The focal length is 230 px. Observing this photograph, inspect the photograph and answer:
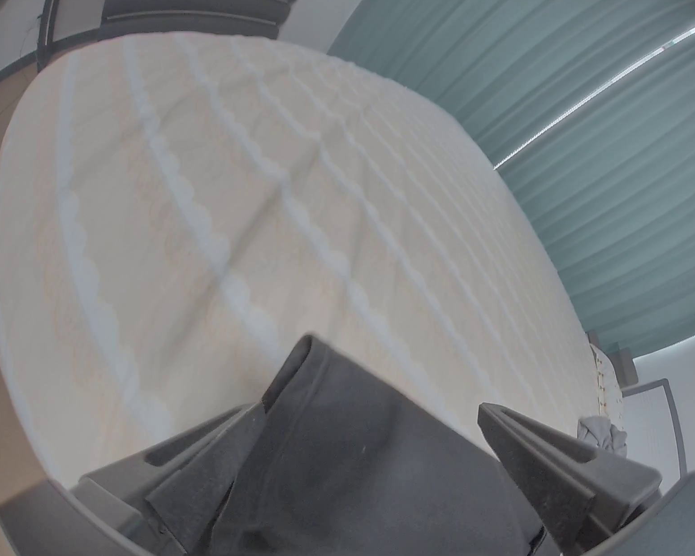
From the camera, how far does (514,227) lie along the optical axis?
62.9 centimetres

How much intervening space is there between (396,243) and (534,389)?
0.350 metres

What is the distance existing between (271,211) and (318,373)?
0.411ft

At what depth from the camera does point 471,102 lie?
1.129 meters

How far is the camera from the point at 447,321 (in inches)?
9.34

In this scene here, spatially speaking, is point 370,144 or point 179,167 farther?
point 370,144

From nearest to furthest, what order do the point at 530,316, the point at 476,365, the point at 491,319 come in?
the point at 476,365
the point at 491,319
the point at 530,316

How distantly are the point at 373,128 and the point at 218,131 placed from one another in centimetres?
25.8

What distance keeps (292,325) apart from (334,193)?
0.140m

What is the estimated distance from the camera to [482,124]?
1.145 metres

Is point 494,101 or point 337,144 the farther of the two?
point 494,101

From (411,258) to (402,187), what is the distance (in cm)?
12.1

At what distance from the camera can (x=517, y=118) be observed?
39.15 inches

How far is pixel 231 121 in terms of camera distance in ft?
0.649

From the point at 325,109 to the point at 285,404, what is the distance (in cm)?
36.1

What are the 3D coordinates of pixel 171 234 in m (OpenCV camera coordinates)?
(-0.112, -0.029, 0.130)

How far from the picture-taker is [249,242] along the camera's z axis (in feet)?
0.516

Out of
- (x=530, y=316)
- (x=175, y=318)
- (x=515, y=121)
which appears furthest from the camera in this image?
(x=515, y=121)

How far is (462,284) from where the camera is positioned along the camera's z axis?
0.938 feet

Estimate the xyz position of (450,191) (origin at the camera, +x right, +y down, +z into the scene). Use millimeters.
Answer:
(193, -170, 410)

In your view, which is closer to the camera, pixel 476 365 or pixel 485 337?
pixel 476 365

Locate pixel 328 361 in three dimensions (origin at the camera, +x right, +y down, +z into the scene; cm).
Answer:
(-1.3, 5.4, 14.6)

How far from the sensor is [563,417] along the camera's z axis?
33.8 cm
